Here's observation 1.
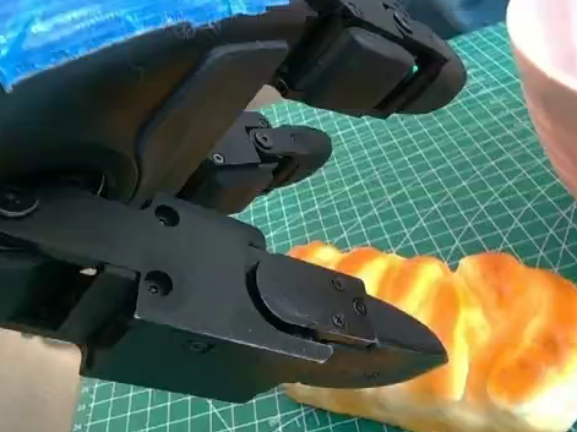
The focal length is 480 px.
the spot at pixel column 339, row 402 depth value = 17.4 cm
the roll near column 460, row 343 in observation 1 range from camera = 15.2 cm
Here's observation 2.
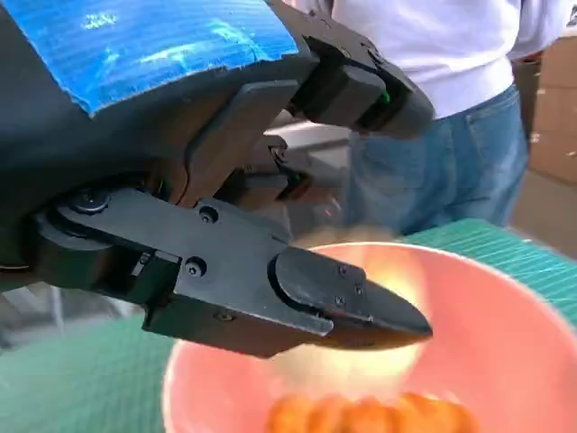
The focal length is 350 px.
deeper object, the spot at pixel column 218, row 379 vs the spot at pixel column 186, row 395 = the spot at pixel column 218, row 379
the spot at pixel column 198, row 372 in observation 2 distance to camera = 18.3 cm
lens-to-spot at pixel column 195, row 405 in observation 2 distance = 17.1 cm
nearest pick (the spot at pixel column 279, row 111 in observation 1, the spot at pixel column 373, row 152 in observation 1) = the spot at pixel column 373, row 152 in observation 1
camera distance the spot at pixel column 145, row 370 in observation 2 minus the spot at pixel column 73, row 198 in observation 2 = 25.1 cm
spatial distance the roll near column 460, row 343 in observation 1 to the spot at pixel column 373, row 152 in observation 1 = 16.7 cm
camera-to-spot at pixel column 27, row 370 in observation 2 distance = 33.2 cm
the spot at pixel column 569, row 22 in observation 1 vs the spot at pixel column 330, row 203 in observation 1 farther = the spot at pixel column 330, row 203 in observation 1
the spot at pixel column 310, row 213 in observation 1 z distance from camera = 27.3 cm
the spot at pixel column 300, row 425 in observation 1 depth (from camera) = 18.4 cm
